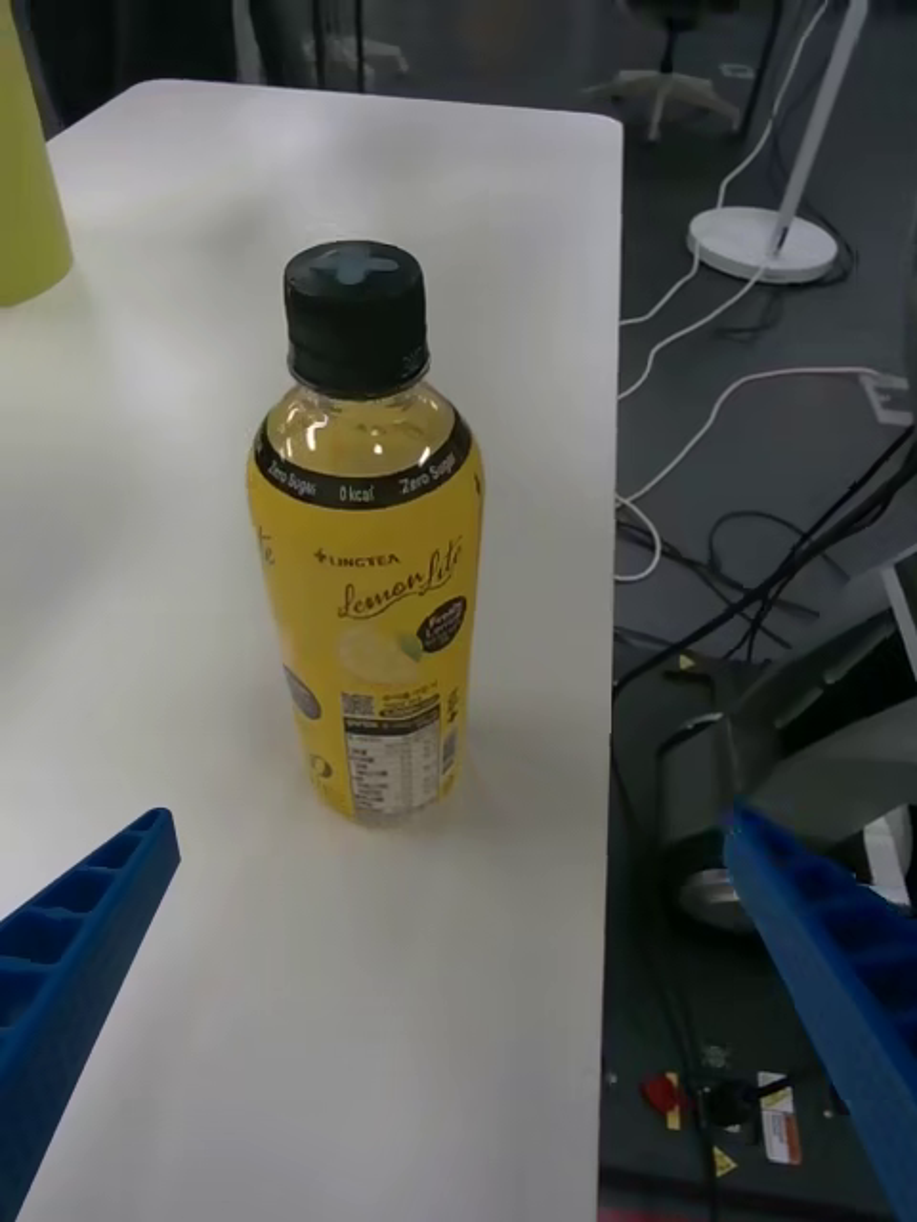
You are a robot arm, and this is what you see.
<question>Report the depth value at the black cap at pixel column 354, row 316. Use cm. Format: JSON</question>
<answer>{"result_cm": 15.1}</answer>
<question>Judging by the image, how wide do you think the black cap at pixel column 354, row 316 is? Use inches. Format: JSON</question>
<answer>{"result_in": 1.2}</answer>
